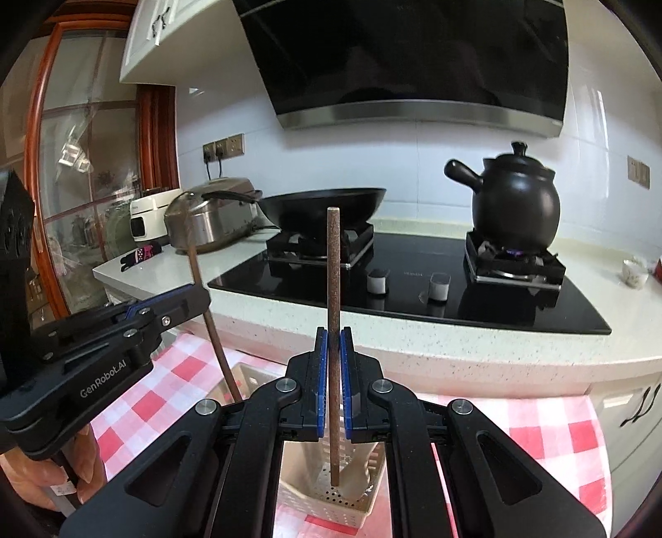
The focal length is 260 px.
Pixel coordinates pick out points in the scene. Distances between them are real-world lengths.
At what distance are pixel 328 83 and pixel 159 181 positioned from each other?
1.048 metres

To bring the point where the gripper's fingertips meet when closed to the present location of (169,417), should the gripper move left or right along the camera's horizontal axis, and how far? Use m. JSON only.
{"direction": "left", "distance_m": 0.254}

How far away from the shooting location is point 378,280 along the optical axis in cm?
39.8

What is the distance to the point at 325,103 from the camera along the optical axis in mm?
640

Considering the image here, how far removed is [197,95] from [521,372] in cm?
149.5

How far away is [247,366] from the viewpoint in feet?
0.702

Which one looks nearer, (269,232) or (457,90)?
(457,90)

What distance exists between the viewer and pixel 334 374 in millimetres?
118

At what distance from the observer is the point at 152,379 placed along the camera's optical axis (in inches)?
14.18

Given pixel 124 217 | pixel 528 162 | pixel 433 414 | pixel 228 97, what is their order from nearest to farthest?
pixel 433 414 < pixel 528 162 < pixel 228 97 < pixel 124 217

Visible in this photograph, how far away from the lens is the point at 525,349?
0.258 meters

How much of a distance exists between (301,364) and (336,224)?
0.195ft

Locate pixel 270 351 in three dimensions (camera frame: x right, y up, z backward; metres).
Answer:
(-0.104, -0.130, -0.405)

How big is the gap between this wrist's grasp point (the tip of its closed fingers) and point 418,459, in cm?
8.5

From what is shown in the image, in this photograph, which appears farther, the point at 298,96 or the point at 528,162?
the point at 298,96

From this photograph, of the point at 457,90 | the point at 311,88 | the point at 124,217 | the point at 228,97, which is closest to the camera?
the point at 457,90

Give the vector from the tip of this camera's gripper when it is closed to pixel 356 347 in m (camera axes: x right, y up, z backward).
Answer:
(0.029, -0.057, -0.186)

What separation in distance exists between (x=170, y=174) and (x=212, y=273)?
913mm

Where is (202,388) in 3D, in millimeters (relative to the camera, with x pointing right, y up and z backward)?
(-216, -192, -356)

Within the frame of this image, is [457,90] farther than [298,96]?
No

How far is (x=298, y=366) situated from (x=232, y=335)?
386mm

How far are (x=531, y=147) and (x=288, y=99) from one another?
792 mm

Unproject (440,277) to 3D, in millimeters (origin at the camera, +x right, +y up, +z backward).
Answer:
(172, -7, -384)

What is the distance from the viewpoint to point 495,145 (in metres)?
0.608

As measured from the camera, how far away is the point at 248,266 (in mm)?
578

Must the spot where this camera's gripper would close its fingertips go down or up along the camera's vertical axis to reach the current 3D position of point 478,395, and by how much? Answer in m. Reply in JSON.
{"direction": "down", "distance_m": 0.141}

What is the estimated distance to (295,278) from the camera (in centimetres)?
50.5
